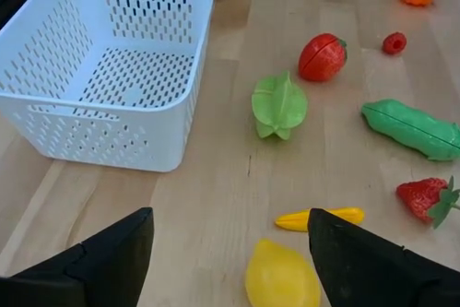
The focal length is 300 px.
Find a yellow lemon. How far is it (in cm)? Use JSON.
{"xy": [283, 289], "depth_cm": 17.0}
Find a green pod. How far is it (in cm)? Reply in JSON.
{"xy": [434, 136], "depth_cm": 25.1}
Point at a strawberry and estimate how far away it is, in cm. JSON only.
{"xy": [428, 194], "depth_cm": 22.1}
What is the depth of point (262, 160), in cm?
26.1
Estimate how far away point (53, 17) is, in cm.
26.3
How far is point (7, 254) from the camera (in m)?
0.210
